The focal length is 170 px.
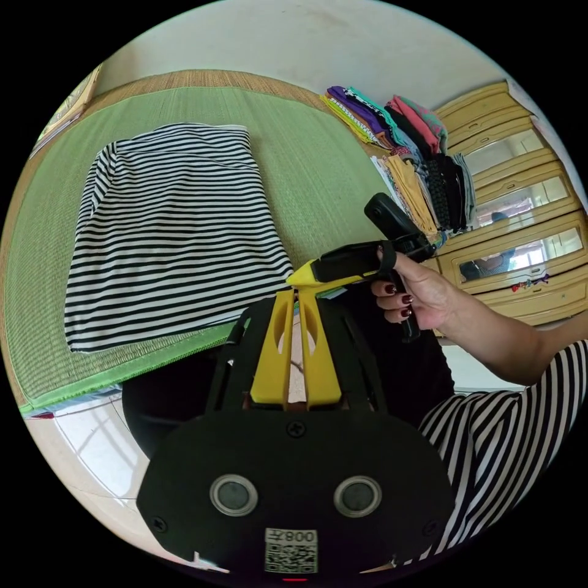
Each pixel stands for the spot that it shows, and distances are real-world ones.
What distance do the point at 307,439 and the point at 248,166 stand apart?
0.968 ft

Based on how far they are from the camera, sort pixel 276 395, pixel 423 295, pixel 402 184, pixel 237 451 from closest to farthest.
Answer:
pixel 237 451 → pixel 276 395 → pixel 423 295 → pixel 402 184

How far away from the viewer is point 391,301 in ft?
0.585

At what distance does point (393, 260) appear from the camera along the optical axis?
0.151 m

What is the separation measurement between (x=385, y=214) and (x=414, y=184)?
1.911 feet

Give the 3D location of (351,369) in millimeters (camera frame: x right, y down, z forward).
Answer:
(25, 31, 72)

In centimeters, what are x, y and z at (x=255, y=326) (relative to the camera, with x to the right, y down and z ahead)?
(-2.3, 1.4, 9.3)

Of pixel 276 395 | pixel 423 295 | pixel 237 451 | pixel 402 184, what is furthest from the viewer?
pixel 402 184

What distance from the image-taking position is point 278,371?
0.235ft

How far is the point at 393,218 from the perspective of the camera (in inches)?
7.11

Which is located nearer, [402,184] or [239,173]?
[239,173]

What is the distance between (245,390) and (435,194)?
3.419 feet

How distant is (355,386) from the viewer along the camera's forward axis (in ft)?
0.212

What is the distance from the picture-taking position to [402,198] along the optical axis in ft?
1.501

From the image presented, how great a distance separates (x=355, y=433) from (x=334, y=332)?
0.053 meters

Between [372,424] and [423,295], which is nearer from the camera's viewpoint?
[372,424]

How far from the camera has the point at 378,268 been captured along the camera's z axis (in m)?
0.161

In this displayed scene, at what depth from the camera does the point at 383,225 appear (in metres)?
0.198

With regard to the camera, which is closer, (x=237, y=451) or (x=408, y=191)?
(x=237, y=451)

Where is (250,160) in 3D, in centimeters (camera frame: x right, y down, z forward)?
(-6.9, -20.9, 20.3)

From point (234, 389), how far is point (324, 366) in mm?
40

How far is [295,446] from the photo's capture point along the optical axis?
42 millimetres
